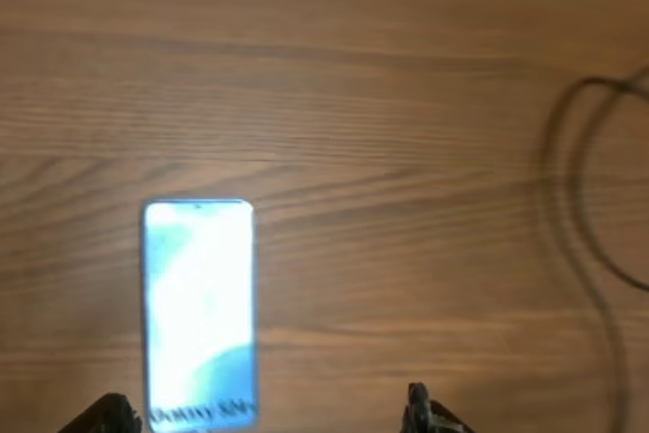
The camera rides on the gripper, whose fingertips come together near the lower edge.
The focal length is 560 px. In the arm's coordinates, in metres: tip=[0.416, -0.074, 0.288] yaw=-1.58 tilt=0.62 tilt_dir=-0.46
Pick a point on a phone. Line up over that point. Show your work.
Phone: pixel (196, 231)
Where the gripper would land: (143, 312)
Error right in the image ≈ 0.034 m
Error up in the image ≈ 0.056 m
Image right, in the arm's axes = (cos(yaw), sin(yaw)) = (cos(-1.58), sin(-1.58)) = (-0.009, -1.000)
Image up, in the arm's axes = (-sin(yaw), cos(yaw)) = (1.000, -0.009)
Move = error right × image right + error up × image up = 0.034 × (-0.009, -1.000) + 0.056 × (1.000, -0.009) = (0.056, -0.035) m
New position = tip + move = (0.416, -0.074) + (0.056, -0.035) = (0.472, -0.109) m
Distance to move = √(0.056² + (-0.035)²) = 0.066 m
Lined up to begin with (within 0.02 m)? 0.066 ≥ 0.02, so no
